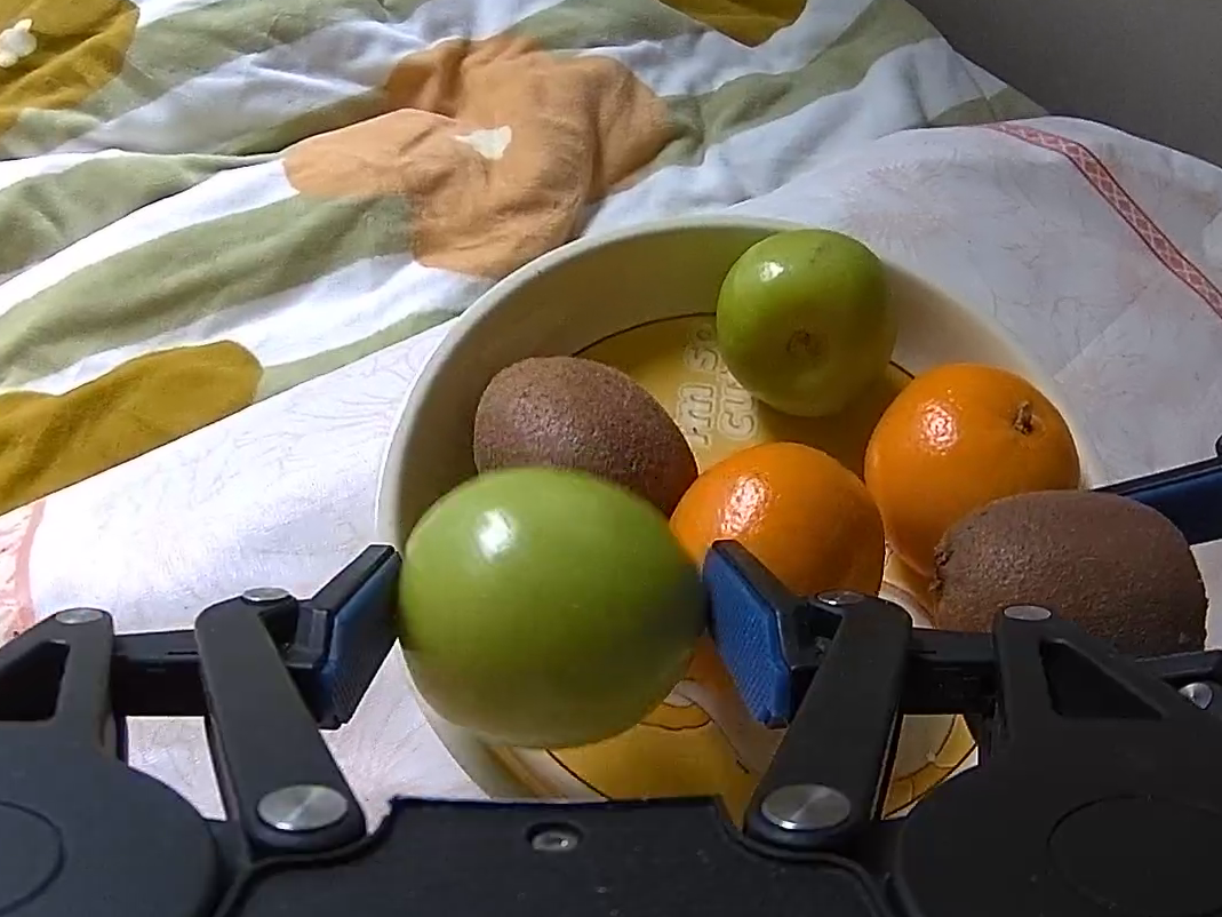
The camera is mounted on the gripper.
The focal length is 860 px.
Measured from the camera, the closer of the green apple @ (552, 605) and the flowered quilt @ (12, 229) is the green apple.
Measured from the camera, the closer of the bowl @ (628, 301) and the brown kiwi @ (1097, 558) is the brown kiwi.
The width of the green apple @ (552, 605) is 2 inches.
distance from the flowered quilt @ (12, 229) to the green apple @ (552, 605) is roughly 24 inches
